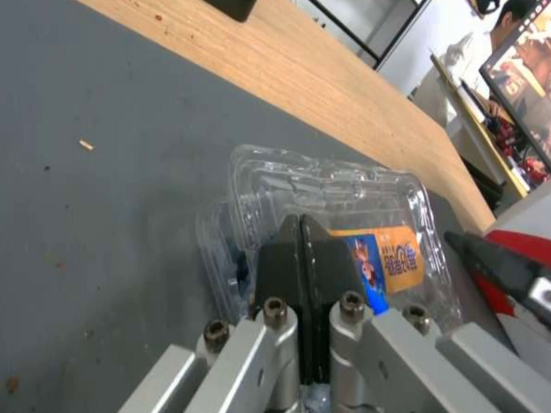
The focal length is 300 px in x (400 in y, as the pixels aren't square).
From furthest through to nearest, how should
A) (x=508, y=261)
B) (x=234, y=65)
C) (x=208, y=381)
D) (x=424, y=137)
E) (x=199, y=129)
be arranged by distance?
(x=424, y=137) > (x=234, y=65) > (x=199, y=129) > (x=508, y=261) > (x=208, y=381)

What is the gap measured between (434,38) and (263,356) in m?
3.345

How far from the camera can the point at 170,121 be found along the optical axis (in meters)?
0.199

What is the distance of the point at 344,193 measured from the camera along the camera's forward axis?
0.245 m

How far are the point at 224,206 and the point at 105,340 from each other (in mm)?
91

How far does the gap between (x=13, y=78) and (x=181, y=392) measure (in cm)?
15.2

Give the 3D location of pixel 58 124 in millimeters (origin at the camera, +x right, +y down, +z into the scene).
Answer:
(-110, -31, 150)

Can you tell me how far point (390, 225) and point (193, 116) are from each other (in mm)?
172

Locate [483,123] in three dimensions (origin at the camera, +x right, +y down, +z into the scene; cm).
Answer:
(94.9, -28.5, 136.9)

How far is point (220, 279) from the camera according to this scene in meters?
0.166

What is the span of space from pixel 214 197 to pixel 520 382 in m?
0.160

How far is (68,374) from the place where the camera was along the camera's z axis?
10.7 cm

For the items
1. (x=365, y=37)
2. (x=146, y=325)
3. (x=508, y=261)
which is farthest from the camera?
(x=365, y=37)

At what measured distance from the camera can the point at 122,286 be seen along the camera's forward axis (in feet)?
0.436

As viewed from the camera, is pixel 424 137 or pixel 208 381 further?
pixel 424 137

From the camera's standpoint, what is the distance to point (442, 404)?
61mm

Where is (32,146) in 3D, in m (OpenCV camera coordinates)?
(-0.112, -0.021, 0.137)

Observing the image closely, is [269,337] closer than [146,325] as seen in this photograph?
Yes

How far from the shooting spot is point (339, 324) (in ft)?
0.303

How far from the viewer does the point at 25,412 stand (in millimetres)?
97

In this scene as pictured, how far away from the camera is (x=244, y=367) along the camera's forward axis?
0.075 m

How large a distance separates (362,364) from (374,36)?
352.2 cm

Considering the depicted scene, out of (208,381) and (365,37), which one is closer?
(208,381)
